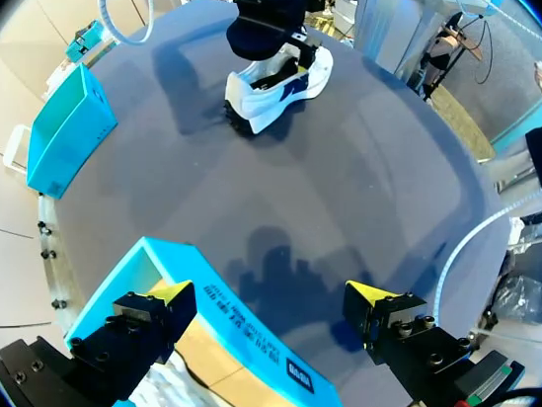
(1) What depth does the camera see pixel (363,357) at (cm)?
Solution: Around 27.0 cm
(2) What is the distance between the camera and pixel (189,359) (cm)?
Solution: Around 27.6 cm
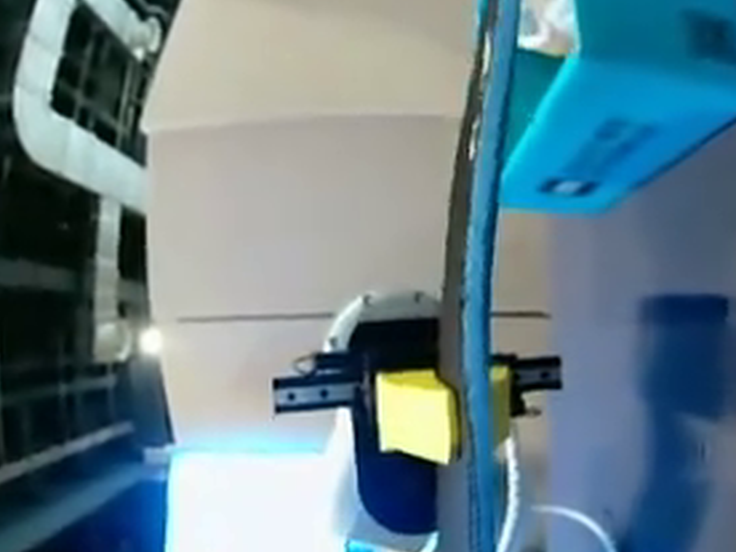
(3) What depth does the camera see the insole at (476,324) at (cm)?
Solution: Around 12.7 cm
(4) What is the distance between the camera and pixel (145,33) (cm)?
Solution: Around 604.6 cm
